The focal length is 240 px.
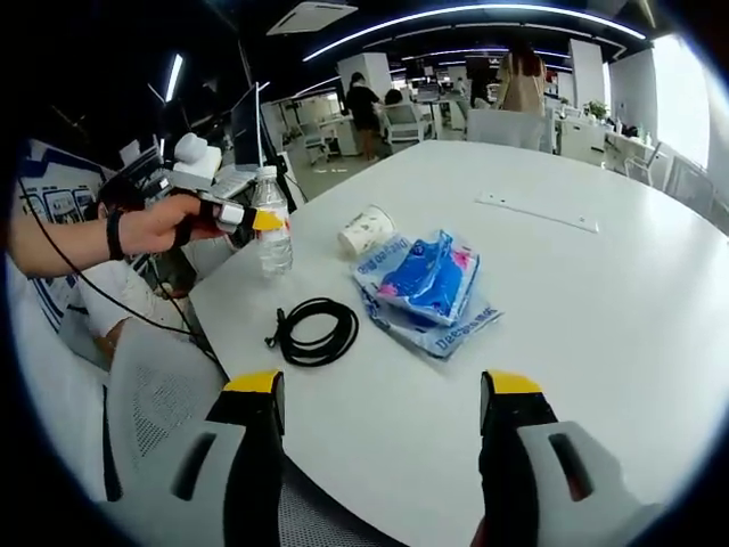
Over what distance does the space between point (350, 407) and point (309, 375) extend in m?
0.066

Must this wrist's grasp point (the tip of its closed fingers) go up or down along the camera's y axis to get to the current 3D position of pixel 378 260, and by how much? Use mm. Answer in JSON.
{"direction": "up", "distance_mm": 65}

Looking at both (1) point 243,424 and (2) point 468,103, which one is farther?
(2) point 468,103

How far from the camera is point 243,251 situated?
53.4cm

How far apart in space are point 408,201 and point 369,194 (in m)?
0.128

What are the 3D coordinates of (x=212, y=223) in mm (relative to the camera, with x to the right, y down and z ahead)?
(-228, -60, 276)

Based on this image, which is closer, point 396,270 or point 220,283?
point 396,270

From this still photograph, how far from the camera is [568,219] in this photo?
379 mm

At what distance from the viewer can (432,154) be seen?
2.764 feet

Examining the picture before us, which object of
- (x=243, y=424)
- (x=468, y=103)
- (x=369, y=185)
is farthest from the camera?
(x=468, y=103)

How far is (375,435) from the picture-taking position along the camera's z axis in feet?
0.623

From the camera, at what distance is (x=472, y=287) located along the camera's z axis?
0.961 ft

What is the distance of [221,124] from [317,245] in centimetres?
532.4

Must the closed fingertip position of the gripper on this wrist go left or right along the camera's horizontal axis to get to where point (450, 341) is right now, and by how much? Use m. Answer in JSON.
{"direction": "right", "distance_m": 0.066}

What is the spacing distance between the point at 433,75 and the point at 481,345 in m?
3.769

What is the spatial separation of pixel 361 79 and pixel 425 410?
4076 mm

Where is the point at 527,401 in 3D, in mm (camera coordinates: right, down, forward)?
(57, 51, 66)

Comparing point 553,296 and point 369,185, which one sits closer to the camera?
point 553,296

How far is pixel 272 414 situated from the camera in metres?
0.072

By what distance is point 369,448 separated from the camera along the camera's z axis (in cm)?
18.0

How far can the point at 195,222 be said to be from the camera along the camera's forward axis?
0.259m

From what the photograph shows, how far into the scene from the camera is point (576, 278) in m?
0.270

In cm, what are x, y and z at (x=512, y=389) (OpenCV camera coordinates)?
(5.5, 4.9, 7.6)

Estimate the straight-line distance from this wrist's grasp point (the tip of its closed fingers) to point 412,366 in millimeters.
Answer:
130

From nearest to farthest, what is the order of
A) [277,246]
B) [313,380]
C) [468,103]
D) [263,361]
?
1. [313,380]
2. [263,361]
3. [277,246]
4. [468,103]

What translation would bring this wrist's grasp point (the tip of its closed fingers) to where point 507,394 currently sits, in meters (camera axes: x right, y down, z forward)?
(0.040, -0.005, -0.054)

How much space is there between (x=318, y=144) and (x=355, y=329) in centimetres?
452.4
